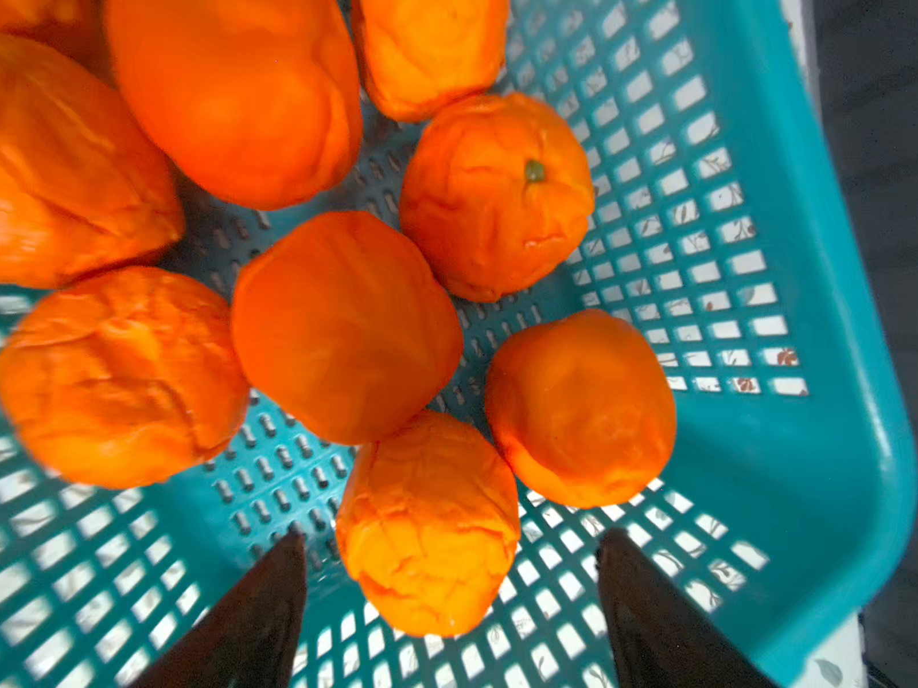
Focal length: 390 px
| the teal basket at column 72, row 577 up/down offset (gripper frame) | 32 millimetres down |
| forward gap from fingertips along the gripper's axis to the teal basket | 15 millimetres |
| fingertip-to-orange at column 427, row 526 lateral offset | 11 millimetres to the left |
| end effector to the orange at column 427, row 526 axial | 20 millimetres |
